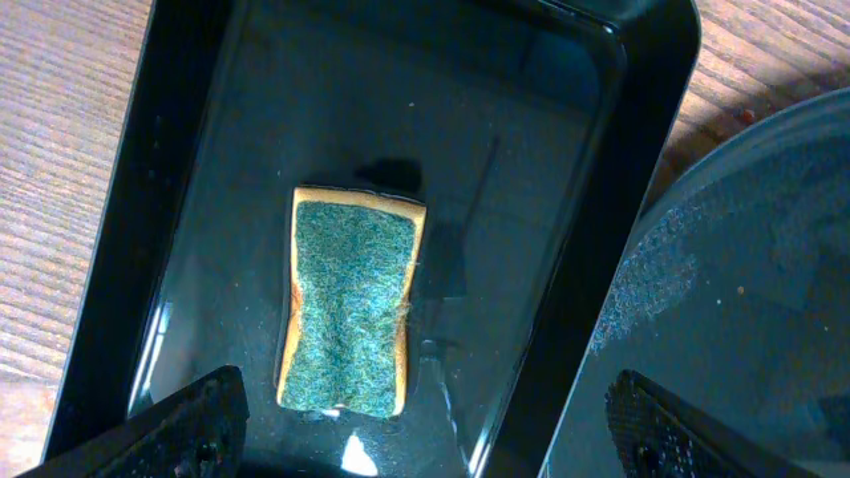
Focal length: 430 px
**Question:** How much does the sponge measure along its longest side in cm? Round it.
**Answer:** 9 cm.

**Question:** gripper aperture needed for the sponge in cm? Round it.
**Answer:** 5 cm.

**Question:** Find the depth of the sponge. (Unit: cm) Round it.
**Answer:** 17 cm.

